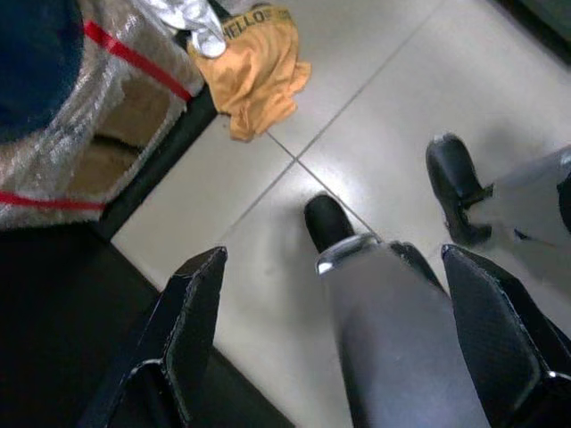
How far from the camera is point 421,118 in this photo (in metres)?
0.61

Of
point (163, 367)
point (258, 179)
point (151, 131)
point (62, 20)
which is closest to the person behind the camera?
point (163, 367)

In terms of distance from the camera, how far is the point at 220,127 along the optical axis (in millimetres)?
636

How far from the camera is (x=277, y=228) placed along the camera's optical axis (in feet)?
2.11

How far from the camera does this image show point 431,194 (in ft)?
2.03

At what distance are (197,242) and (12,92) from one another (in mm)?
369

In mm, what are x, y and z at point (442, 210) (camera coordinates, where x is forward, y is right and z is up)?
(617, 267, 14)

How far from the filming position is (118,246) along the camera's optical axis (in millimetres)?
656

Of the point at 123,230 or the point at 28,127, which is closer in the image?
the point at 28,127

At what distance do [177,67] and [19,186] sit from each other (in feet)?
0.81

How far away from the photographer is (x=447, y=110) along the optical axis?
1.990ft

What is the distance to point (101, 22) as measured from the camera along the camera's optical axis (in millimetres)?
381

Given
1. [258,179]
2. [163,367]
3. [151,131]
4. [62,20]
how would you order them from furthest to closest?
[258,179] → [151,131] → [62,20] → [163,367]

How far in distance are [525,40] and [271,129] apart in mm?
446

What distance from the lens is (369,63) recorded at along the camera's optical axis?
611mm

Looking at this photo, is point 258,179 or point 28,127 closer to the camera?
point 28,127

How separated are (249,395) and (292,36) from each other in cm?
61.8

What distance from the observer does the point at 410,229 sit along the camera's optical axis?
625mm

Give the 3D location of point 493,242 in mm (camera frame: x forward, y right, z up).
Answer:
(611, 351, -39)

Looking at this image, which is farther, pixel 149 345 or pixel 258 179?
pixel 258 179

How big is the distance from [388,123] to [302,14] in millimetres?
238

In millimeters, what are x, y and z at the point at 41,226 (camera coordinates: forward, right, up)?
(539, -372, -10)

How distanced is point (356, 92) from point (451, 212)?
259mm
